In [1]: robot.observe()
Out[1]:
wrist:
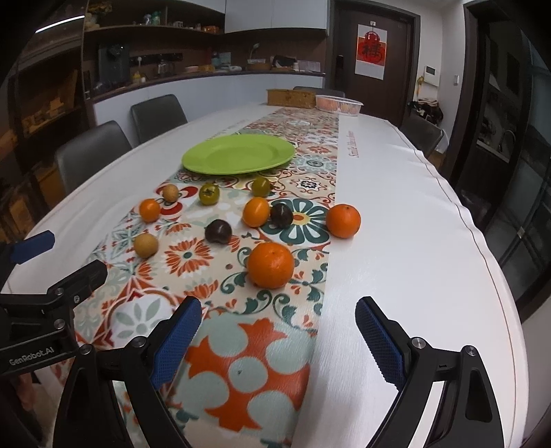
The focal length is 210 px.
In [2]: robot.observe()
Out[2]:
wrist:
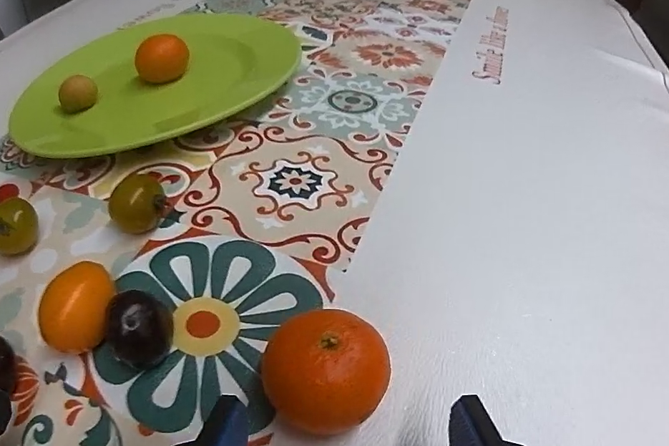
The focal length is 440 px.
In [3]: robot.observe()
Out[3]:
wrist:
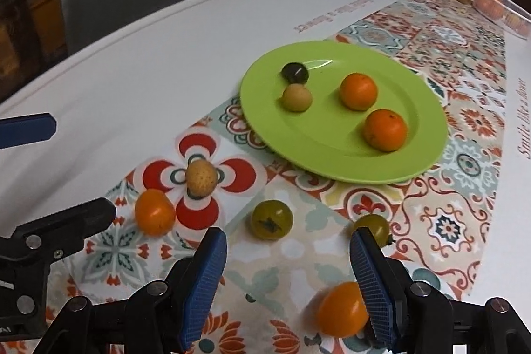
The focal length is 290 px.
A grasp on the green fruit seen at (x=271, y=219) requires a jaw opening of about 1 in.
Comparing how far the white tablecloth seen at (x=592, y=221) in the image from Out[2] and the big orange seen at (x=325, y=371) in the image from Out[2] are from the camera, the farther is the white tablecloth.
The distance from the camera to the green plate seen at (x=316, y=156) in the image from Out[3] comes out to 9 in.
